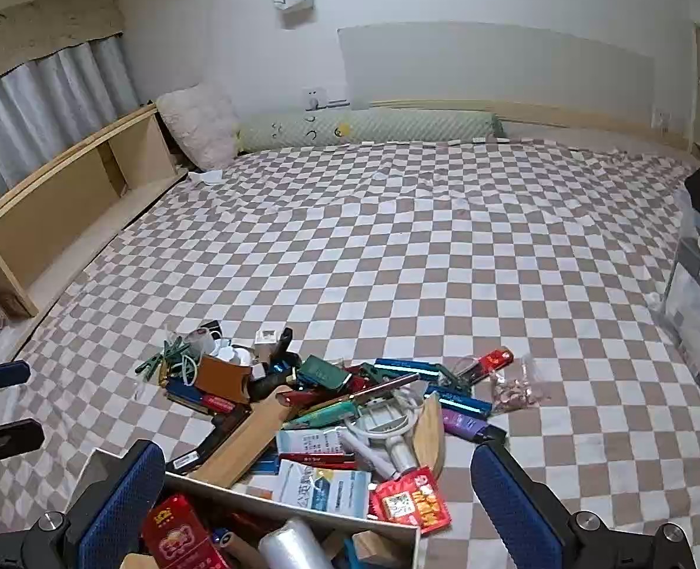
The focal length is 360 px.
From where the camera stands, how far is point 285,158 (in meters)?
1.13

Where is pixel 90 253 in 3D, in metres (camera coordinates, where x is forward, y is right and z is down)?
(0.803, -0.694, -0.111)

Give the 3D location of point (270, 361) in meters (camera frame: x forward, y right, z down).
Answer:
(0.447, -0.102, 0.098)

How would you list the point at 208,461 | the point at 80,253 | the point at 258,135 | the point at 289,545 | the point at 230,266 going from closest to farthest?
the point at 289,545, the point at 208,461, the point at 230,266, the point at 80,253, the point at 258,135

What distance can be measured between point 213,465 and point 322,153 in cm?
99.3

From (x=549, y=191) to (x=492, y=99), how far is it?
552mm

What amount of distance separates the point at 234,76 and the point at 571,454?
4.875 ft

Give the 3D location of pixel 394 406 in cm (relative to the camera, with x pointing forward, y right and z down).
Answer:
(38.7, 5.1, 13.5)

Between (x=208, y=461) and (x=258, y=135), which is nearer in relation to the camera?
(x=208, y=461)

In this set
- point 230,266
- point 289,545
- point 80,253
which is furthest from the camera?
point 80,253

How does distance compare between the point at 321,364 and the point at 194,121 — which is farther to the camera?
the point at 194,121

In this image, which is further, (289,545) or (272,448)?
(272,448)

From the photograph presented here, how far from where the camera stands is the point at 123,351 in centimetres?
53.3

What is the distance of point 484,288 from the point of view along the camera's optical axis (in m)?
0.54

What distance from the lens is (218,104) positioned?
1.15 meters

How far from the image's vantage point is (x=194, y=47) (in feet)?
3.65

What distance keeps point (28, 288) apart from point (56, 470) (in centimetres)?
69.6

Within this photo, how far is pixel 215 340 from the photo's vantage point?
526 mm

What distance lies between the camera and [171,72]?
1188 millimetres

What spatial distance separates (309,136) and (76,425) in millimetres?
1092

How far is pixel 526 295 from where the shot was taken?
0.51 metres

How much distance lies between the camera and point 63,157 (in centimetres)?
66.7

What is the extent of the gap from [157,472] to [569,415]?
415 millimetres
